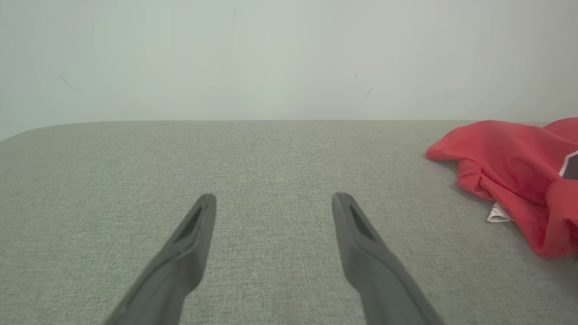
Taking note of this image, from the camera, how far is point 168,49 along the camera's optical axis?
0.537 metres

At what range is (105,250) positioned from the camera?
199 millimetres

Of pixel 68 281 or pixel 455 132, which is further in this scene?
pixel 455 132

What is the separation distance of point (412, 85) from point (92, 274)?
25.27 inches

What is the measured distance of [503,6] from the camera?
589 millimetres

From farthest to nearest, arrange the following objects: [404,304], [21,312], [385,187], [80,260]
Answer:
1. [385,187]
2. [80,260]
3. [21,312]
4. [404,304]

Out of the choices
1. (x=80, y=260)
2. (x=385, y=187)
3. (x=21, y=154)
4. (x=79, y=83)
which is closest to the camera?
(x=80, y=260)

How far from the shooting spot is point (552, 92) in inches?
26.97

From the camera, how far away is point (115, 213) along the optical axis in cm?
23.1

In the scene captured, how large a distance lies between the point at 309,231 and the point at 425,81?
0.535 m

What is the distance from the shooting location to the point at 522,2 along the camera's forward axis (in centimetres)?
59.0

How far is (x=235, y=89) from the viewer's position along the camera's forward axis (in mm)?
584

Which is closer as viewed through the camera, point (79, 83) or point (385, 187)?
point (385, 187)

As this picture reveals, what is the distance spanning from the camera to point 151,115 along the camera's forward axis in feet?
1.903

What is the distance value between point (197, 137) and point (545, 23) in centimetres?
72.3

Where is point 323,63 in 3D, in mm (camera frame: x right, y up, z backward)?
(67, 191, -588)

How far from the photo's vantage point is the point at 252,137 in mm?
373

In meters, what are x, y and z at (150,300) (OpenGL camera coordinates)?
(-0.032, -0.032, -0.062)

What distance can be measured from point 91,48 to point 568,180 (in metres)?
0.680

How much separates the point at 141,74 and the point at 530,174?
59.6 centimetres

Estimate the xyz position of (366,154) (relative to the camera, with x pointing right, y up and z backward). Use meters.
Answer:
(0.089, 0.009, -0.341)

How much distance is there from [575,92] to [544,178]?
65.2cm
